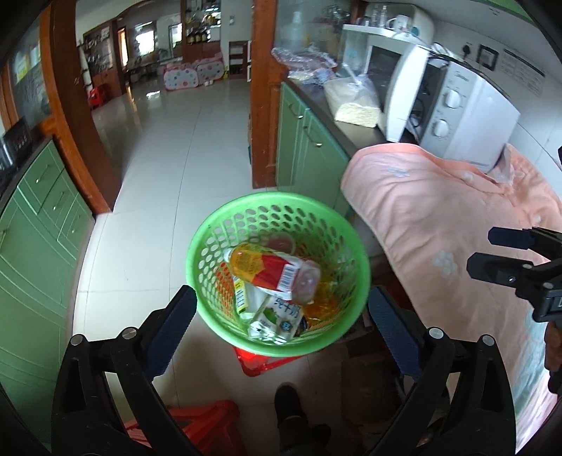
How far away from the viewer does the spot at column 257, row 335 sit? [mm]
331
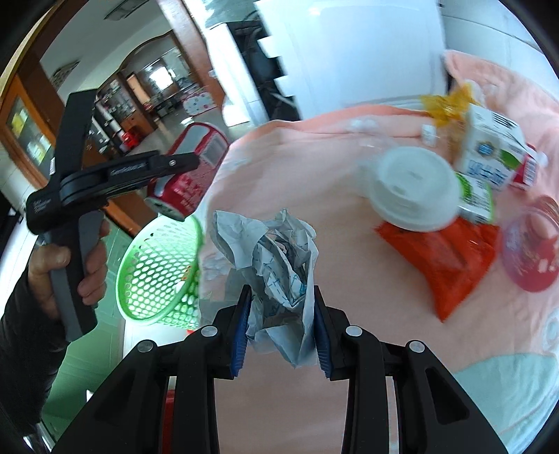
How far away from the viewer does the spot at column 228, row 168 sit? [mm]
346
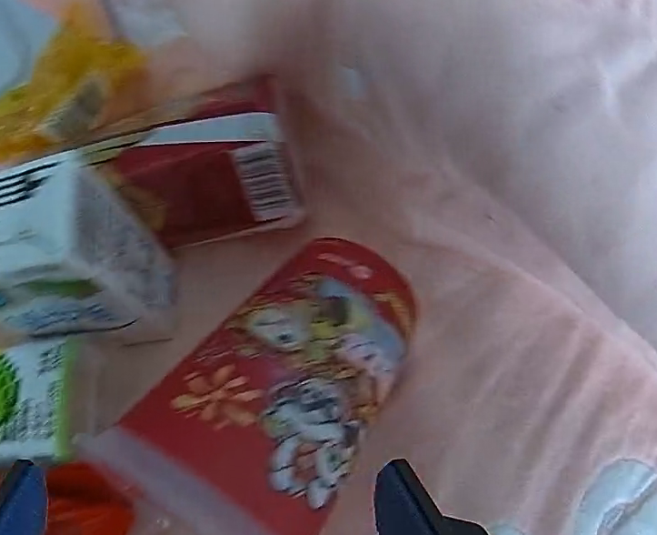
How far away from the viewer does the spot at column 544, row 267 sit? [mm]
229
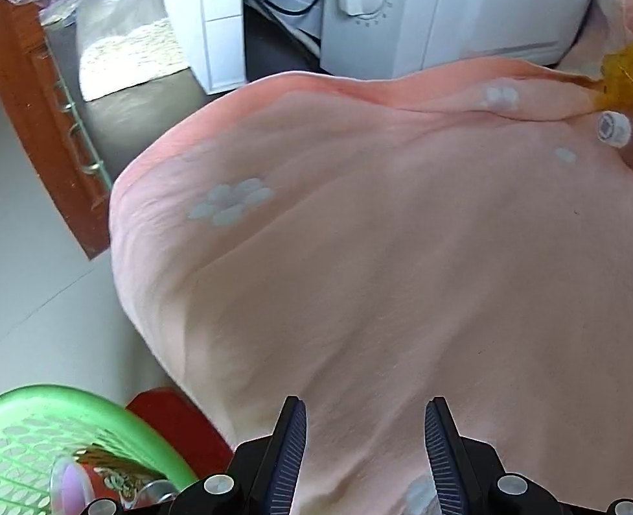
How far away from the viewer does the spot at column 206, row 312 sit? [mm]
181
